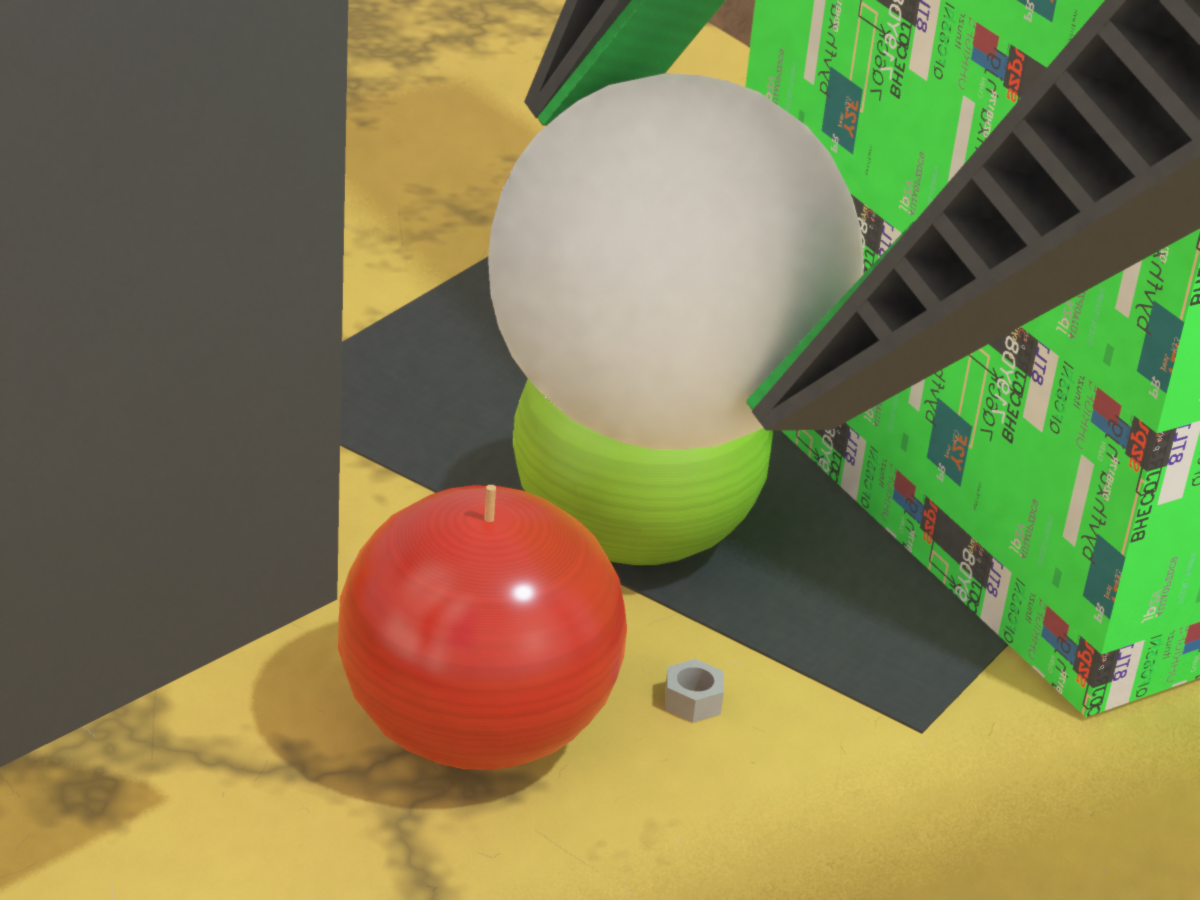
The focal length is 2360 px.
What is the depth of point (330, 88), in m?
0.495
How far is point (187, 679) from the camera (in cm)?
66.8
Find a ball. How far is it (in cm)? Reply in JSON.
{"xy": [668, 256], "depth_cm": 31.8}
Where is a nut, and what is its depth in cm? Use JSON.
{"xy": [696, 681], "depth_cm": 67.9}
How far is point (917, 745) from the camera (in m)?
0.668
